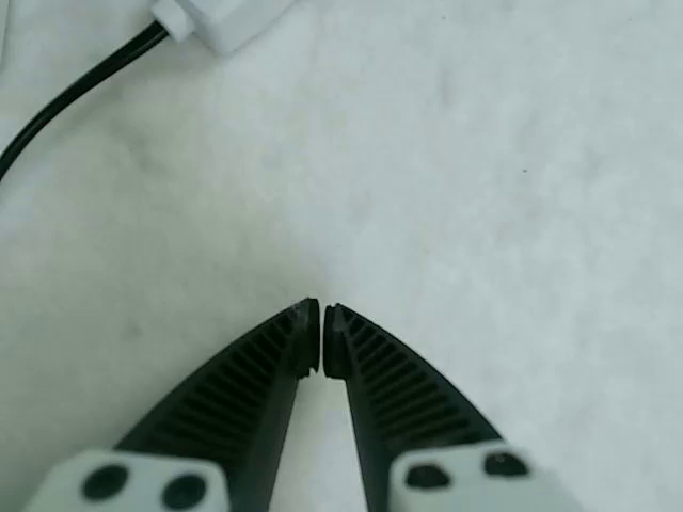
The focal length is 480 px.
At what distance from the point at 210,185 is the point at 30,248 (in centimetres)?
5.7

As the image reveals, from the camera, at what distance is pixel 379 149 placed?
147 millimetres

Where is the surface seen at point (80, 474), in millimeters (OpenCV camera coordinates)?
(-38, 33, 72)

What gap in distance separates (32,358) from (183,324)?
0.04 m

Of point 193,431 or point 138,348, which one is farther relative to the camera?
point 138,348

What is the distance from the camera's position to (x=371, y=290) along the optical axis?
14.1cm

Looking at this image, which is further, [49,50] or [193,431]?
[49,50]

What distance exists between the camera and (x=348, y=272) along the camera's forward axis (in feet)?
0.47

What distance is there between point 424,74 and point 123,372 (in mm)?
126

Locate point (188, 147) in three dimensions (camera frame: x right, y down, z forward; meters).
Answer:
(-0.045, -0.031, 0.149)

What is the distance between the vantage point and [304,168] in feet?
0.48

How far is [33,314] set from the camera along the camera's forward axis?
142 millimetres

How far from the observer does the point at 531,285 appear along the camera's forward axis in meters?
0.14

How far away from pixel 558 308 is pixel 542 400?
0.03 metres

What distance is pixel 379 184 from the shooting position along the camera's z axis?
145 millimetres

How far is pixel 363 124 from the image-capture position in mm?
148

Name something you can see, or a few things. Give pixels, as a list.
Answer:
- black cord (75, 91)
- white cord-end block (219, 19)
